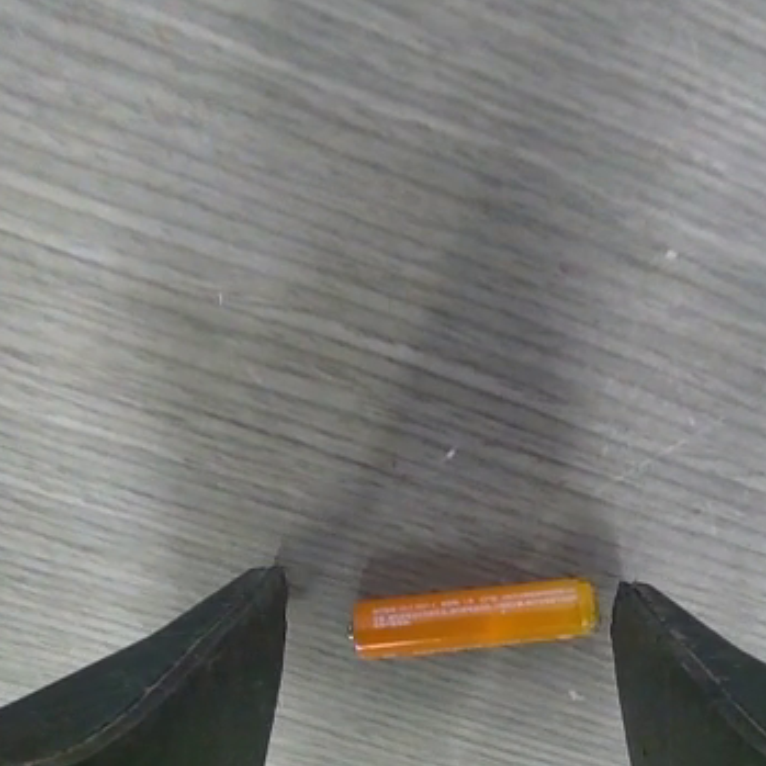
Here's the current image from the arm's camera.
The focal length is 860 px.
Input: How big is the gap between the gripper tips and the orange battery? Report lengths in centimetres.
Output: 1
